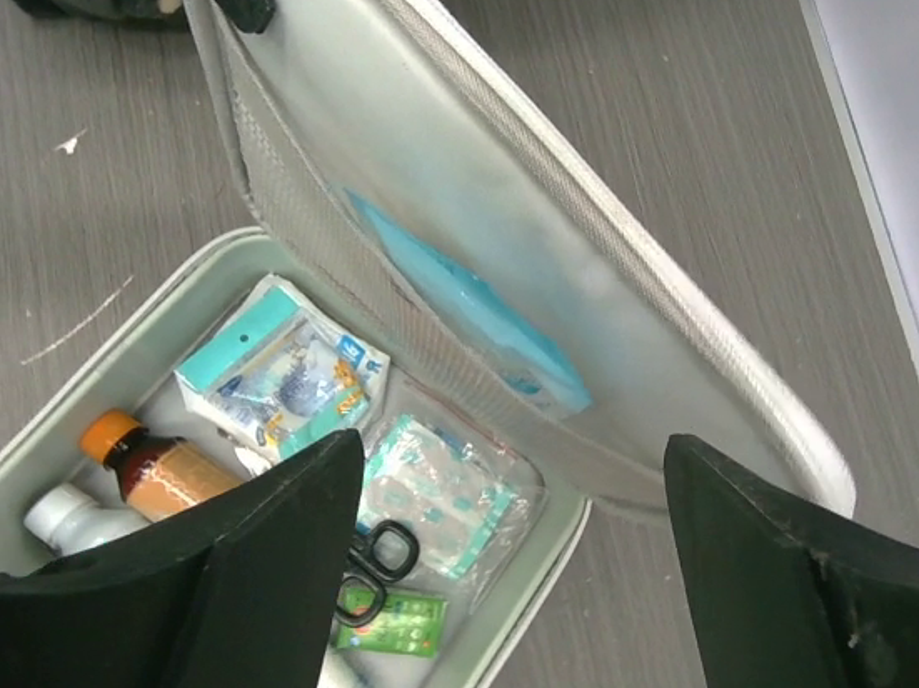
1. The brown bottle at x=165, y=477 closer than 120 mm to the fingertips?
No.
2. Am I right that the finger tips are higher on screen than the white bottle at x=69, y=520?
Yes.
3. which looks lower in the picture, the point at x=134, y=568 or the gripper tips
In the picture, the point at x=134, y=568 appears lower than the gripper tips.
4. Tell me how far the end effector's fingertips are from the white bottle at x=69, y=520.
Estimated at 304 mm.
